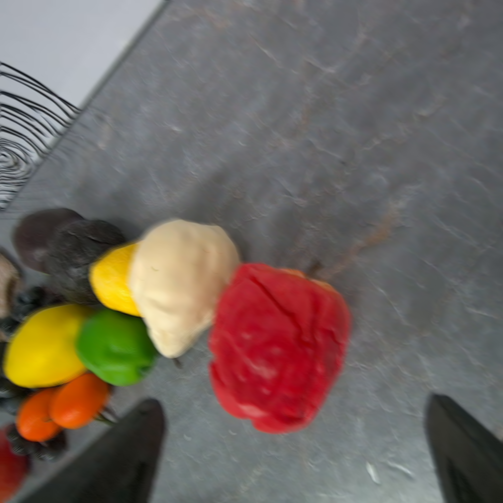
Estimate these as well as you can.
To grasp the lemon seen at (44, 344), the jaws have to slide left.
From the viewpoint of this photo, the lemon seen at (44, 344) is 0.23 metres away.
